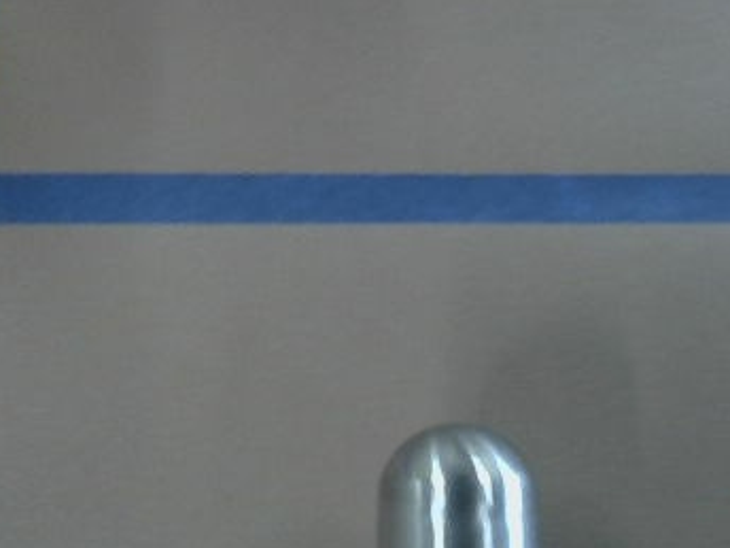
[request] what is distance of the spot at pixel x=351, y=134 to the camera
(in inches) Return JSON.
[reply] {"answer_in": 7.6}
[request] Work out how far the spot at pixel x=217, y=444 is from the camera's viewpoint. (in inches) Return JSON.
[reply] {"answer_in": 7.2}
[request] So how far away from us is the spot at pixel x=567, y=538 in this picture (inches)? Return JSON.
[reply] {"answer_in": 7.1}
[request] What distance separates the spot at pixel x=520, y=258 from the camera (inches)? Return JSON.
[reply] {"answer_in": 7.4}
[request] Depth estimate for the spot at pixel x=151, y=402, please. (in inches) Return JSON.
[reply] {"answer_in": 7.2}
